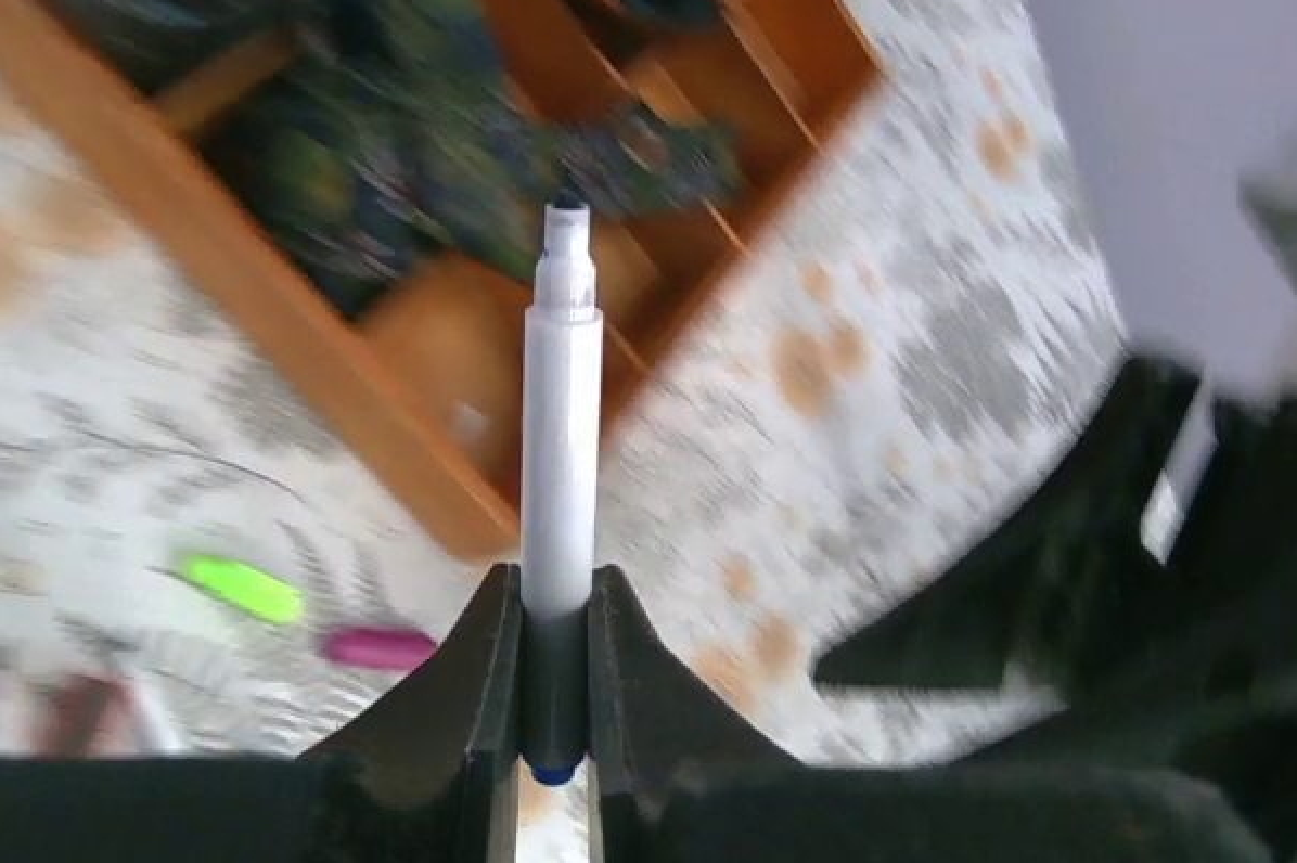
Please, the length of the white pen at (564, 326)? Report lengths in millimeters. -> around 72mm
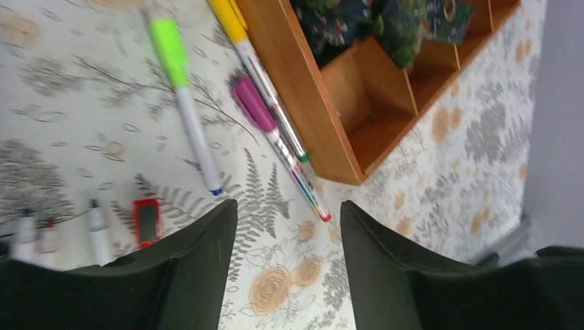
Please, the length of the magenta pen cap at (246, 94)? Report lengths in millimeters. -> around 40mm
